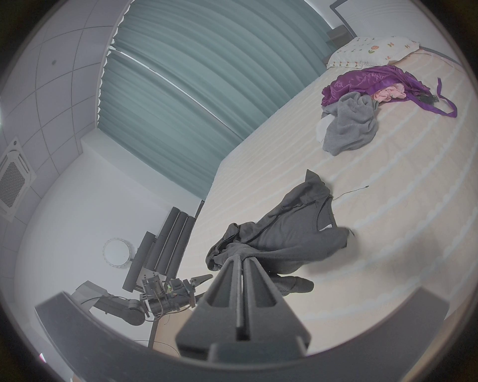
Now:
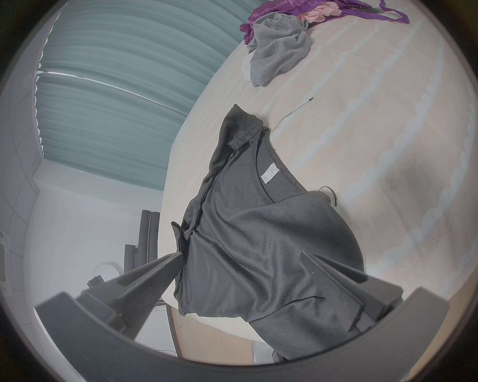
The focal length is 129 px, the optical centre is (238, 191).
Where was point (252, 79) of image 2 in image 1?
[325, 146]
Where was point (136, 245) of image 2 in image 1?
[156, 235]
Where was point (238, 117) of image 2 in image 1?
[315, 183]
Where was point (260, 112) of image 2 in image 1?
[326, 178]
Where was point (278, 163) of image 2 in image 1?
[334, 226]
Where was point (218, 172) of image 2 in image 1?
[282, 213]
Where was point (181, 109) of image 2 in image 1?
[237, 130]
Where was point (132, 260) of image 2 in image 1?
[147, 247]
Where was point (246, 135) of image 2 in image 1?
[315, 196]
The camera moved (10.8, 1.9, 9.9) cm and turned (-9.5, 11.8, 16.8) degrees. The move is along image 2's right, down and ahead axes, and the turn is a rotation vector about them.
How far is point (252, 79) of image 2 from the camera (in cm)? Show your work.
Same point in image 1: (325, 146)
Lens distortion: too large to triangulate
Estimated depth ≈ 26.8 cm
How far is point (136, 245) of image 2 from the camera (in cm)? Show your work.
Same point in image 1: (156, 235)
Lens distortion: too large to triangulate
Estimated depth ≈ 179.1 cm
